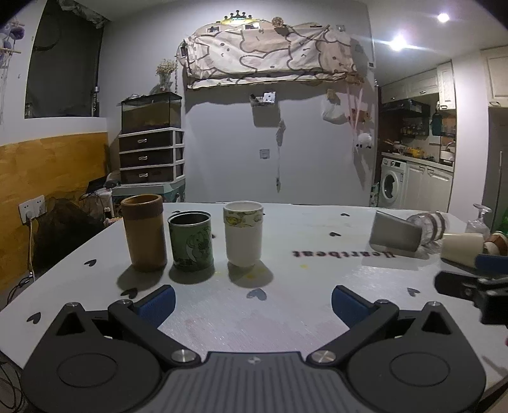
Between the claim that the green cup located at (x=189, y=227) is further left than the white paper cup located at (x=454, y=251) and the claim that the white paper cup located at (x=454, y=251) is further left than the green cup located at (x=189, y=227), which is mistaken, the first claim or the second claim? The second claim.
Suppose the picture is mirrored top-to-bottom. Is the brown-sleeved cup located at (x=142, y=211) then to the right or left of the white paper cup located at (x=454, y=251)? Left.
